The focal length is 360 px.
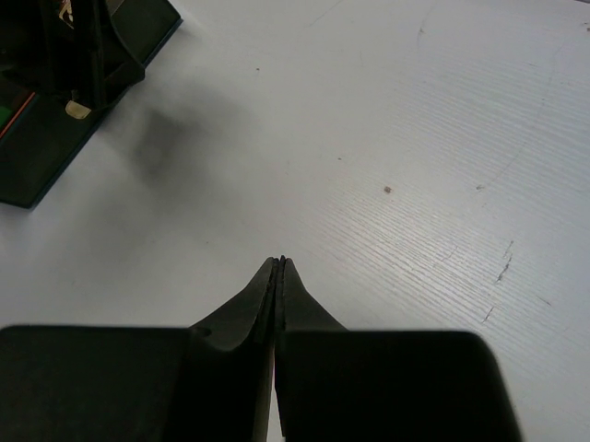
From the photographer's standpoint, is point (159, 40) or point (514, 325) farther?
point (159, 40)

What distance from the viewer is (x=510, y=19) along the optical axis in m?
0.315

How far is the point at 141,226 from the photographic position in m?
0.411

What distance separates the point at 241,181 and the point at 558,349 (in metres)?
0.301

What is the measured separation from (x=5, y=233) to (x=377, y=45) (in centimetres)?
53.9

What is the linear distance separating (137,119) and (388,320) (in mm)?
384

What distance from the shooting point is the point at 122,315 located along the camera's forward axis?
1.281 feet

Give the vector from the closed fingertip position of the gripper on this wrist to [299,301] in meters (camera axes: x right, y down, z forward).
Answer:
(0.007, 0.004, -0.053)

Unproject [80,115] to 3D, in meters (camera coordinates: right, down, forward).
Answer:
(-0.263, -0.136, 0.438)

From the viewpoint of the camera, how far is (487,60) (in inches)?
12.37

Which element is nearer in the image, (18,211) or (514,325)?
(514,325)

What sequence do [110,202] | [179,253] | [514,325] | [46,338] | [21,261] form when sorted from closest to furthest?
1. [46,338]
2. [514,325]
3. [179,253]
4. [110,202]
5. [21,261]

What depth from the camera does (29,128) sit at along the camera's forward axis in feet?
1.383

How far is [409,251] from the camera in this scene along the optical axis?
0.300m

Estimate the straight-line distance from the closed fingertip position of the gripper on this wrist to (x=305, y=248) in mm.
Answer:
185

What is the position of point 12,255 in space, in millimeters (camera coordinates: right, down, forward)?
(-381, 39, 481)

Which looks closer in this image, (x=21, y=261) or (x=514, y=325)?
(x=514, y=325)

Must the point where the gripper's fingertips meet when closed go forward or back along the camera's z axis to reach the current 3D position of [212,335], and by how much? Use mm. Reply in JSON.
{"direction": "back", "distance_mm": 77}

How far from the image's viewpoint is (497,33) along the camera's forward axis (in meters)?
0.317

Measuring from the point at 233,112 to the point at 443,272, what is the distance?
0.898ft

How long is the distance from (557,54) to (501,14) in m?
0.063

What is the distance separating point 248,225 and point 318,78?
0.551 ft

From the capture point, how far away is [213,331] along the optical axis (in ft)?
0.245

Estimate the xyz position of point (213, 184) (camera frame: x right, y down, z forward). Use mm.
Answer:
(-88, -45, 388)

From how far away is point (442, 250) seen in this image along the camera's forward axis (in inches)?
11.46

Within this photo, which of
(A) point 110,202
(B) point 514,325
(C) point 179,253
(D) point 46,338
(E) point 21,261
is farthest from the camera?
(E) point 21,261

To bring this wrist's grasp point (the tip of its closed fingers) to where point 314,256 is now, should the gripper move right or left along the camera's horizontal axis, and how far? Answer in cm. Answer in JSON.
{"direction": "right", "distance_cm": 2.4}
